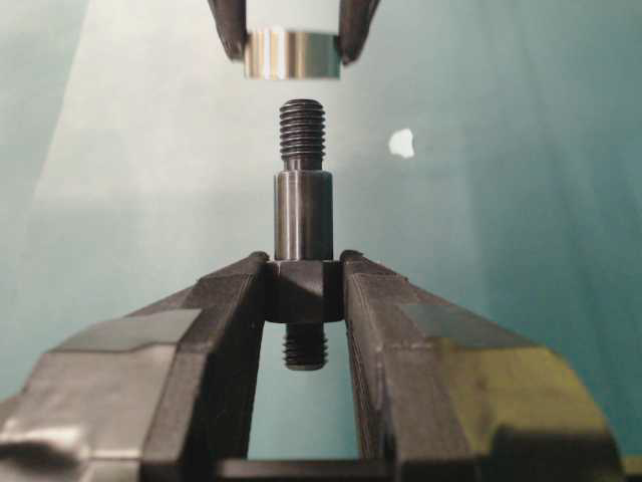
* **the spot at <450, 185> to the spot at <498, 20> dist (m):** 0.100
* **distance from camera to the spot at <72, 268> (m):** 0.279
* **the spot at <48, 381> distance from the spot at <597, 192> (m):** 0.251
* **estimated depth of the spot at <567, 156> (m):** 0.283
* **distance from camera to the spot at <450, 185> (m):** 0.281
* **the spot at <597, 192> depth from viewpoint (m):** 0.273
